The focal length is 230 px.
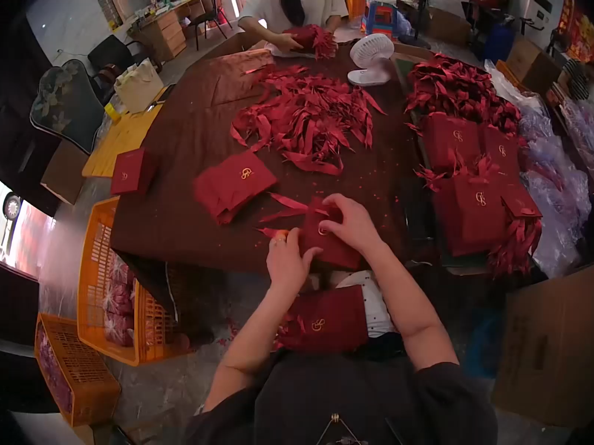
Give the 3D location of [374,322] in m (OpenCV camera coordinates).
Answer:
(0.184, 0.241, 0.487)

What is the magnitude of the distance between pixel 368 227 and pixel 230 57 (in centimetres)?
102.1

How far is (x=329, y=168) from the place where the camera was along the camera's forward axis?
54.0 cm

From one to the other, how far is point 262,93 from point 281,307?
0.680 metres

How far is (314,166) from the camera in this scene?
21.74 inches

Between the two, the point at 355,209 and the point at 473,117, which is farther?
the point at 473,117

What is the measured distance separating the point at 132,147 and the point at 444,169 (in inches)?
42.06

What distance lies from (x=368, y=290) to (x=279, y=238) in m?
0.255

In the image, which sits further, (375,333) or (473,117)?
(473,117)

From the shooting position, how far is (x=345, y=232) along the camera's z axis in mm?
433

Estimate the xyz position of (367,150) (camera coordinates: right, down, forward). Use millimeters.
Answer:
(186, -193, 567)

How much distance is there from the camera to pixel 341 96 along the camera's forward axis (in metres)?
0.605

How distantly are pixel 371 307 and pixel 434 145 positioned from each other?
1.441ft

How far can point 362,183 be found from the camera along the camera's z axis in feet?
1.760

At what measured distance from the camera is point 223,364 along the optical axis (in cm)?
37.2

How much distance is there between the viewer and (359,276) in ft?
1.698

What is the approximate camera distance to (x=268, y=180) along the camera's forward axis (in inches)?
21.60

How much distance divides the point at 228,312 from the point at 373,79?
3.670 ft

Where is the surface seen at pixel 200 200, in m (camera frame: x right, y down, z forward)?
(-0.250, -0.057, 0.554)

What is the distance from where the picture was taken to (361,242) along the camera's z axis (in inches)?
16.35
